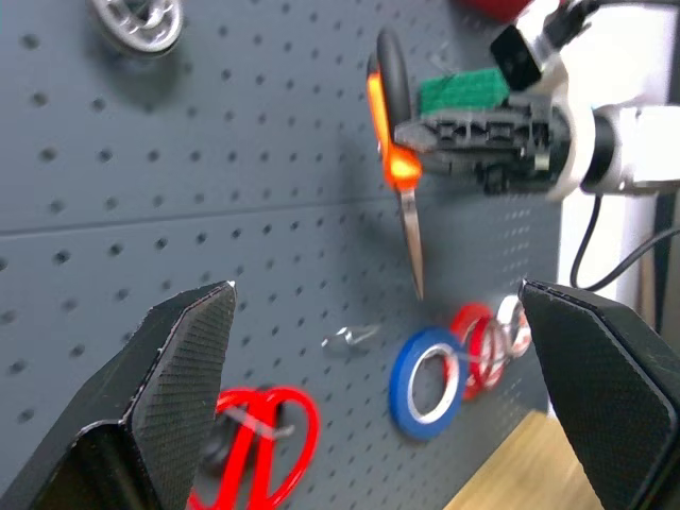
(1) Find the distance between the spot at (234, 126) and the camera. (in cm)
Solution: 26.3
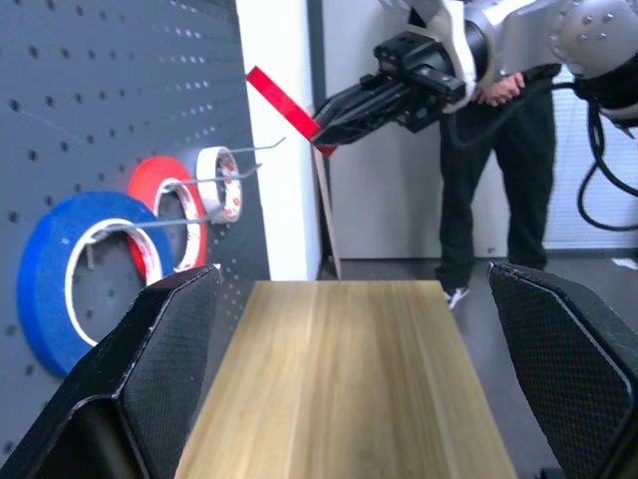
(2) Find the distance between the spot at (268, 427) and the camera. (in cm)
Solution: 36.3
